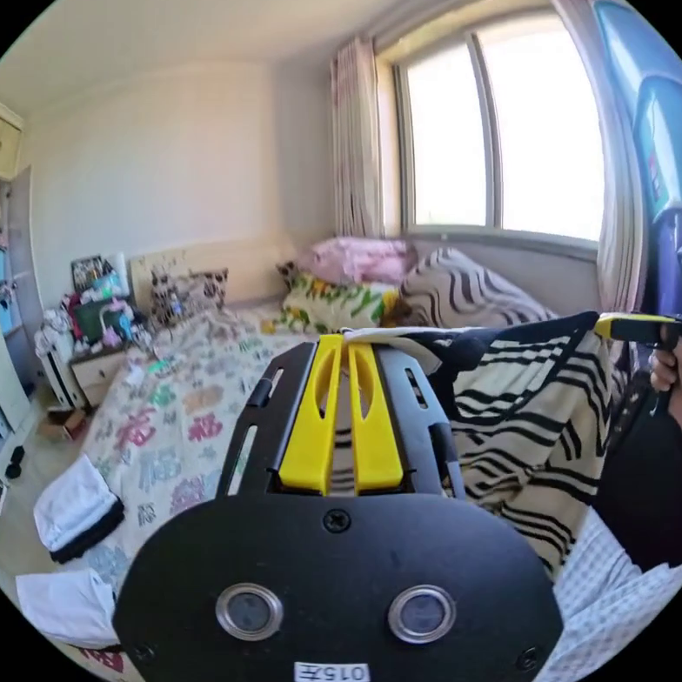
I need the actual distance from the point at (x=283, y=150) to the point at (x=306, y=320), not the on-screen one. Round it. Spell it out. One hundred eighty-three centimetres.
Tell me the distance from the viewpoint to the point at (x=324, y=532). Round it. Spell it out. Five centimetres.
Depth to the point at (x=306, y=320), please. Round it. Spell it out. One hundred sixty-eight centimetres.
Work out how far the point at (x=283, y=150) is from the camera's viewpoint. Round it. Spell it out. One hundred ninety-seven centimetres.
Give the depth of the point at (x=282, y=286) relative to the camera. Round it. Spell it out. Two hundred forty centimetres.
